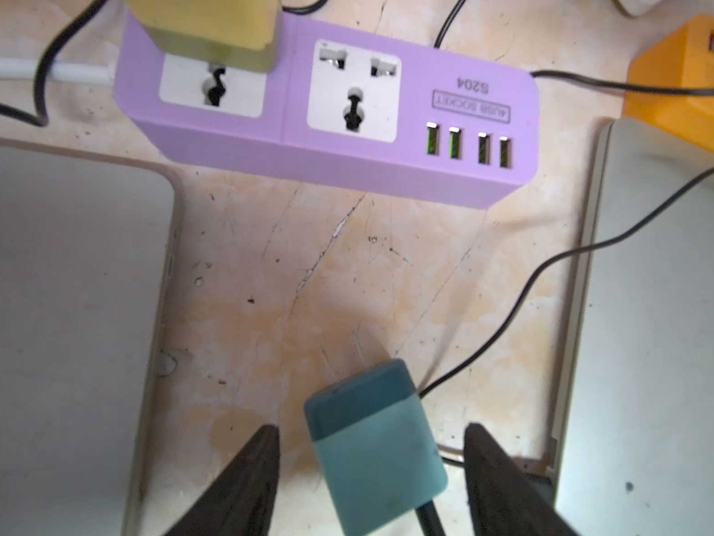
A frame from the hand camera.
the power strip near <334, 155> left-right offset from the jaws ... 1.2 cm to the left
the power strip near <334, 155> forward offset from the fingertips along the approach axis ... 5.5 cm
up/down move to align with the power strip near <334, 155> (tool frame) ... 7.2 cm up
